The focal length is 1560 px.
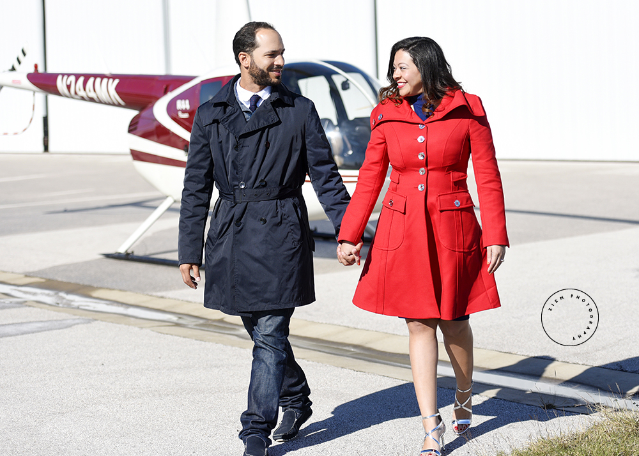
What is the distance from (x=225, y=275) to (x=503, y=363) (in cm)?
300

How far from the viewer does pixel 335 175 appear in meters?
6.92

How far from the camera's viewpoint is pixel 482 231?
6449 mm

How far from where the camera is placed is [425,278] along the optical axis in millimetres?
6387

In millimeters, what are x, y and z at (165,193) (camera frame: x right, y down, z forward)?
(-1627, -367, 16406)

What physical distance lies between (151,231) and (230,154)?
1397 cm

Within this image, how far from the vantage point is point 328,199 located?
22.6ft

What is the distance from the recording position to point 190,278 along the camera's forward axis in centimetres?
681

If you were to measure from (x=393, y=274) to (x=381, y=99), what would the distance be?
801 mm

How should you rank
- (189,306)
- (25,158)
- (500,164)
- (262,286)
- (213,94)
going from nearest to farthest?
(262,286), (189,306), (213,94), (500,164), (25,158)

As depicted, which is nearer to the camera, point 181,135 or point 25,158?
point 181,135

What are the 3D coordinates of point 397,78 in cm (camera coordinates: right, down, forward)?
(33, -63, 649)

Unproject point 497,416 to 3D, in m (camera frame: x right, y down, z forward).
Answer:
(0.85, 0.90, 7.46)

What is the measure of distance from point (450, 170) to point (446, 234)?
280 mm

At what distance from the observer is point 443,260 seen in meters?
6.37

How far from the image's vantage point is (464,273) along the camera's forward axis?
641 cm

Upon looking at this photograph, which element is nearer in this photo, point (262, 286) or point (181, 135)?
point (262, 286)

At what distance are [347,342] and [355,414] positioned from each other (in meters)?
2.73

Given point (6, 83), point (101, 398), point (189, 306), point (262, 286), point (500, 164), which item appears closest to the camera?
point (262, 286)

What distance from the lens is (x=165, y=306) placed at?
41.8ft

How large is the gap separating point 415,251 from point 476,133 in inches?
21.5

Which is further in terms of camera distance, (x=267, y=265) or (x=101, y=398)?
(x=101, y=398)

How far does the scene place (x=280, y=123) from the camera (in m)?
6.66
